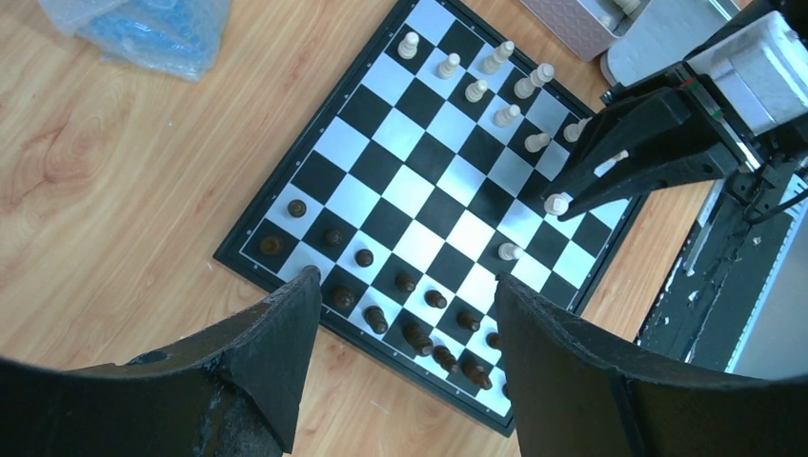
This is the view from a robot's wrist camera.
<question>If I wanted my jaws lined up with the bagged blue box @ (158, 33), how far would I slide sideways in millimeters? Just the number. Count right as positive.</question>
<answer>-186</answer>
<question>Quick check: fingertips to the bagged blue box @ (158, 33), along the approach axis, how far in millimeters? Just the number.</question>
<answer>223</answer>
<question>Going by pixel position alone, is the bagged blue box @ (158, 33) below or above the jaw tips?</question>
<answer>Above</answer>
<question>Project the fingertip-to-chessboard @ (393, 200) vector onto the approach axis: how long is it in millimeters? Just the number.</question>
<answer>173</answer>
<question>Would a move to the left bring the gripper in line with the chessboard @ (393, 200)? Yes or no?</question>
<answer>Yes</answer>
